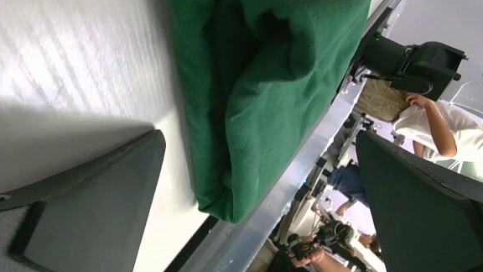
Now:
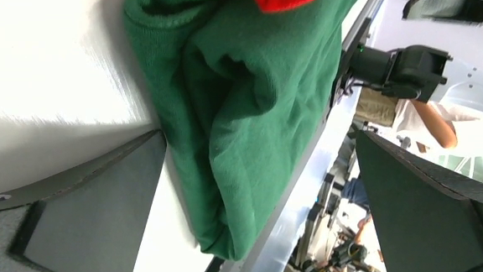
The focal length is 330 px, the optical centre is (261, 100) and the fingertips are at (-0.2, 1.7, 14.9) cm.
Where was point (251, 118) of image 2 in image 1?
[274, 83]
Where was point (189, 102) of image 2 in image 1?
[213, 56]
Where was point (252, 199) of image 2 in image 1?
[260, 165]
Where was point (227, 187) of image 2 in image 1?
[238, 150]
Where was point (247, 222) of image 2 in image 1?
[251, 187]
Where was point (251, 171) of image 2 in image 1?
[264, 138]
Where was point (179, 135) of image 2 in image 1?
[197, 89]
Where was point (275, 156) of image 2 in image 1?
[287, 126]
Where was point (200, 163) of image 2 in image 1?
[213, 122]
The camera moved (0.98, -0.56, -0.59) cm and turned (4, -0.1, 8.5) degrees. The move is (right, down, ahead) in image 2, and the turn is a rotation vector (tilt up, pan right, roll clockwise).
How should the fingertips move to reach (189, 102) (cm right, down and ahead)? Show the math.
Same point in image 1: (213, 56)
Lens distortion: small
Without the rotation = (213, 56) rotated by (-4, 0.1, -8.5) degrees = (210, 87)
Shift in x = 210 - 189 = 21 px
Pixels from centre = 210 - 261 = -51 px
Depth = (focal length * move right - pixels from centre * move ahead) / shift = (330 * 0.98 - (-51) * (-0.59)) / 21 = (323.4 - 30.09) / 21 = 293.31 / 21 = 14.0 cm
Right of the camera = (x - centre x) * depth / focal length = (189 - 261) * 14.0 / 330 = -3.1 cm
Down from the camera = (y - centre y) * depth / focal length = (102 - 100) * 14.0 / 330 = 0.1 cm
Offset = (right, down, depth) - fingertips = (-3.1, 0.1, 14.0) - (-0.2, 1.7, 14.9) = (-2.9, -1.6, -0.9) cm
Would closing now pinch that exact spot? maybe
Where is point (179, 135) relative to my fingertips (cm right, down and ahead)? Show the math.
Same point in image 1: (197, 89)
Lens distortion: small
Without the rotation = (197, 89) rotated by (-4, 0.1, -8.5) degrees = (198, 122)
Shift in x = 198 - 179 = 19 px
Pixels from centre = 198 - 261 = -63 px
Depth = (focal length * move right - pixels from centre * move ahead) / shift = (330 * 0.98 - (-63) * (-0.59)) / 19 = (323.4 - 37.17) / 19 = 286.23 / 19 = 15.1 cm
Right of the camera = (x - centre x) * depth / focal length = (179 - 261) * 15.1 / 330 = -3.8 cm
Down from the camera = (y - centre y) * depth / focal length = (135 - 100) * 15.1 / 330 = 1.6 cm
Offset = (right, down, depth) - fingertips = (-3.8, 1.6, 15.1) - (-0.2, 1.7, 14.9) = (-3.6, -0.1, 0.2) cm
Would closing now pinch that exact spot? maybe
